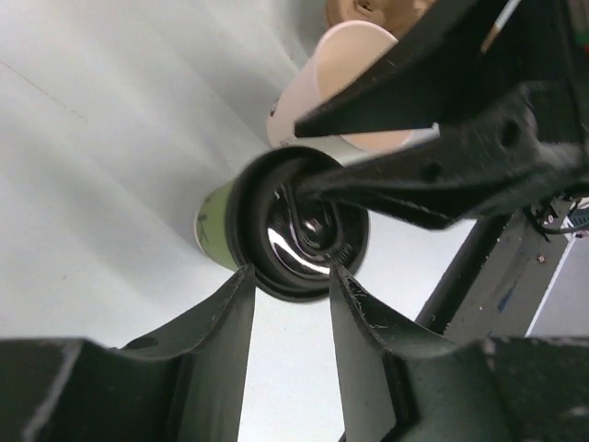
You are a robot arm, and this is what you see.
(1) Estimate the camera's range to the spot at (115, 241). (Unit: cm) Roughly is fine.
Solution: About 26 centimetres.
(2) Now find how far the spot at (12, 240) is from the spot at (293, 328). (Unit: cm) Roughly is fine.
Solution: About 22 centimetres.
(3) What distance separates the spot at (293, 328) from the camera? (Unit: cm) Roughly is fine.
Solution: About 32 centimetres.
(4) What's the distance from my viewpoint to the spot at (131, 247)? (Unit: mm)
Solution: About 265 millimetres.
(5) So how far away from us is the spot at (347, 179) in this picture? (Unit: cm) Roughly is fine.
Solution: About 16 centimetres.
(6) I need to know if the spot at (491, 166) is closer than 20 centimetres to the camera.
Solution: Yes.
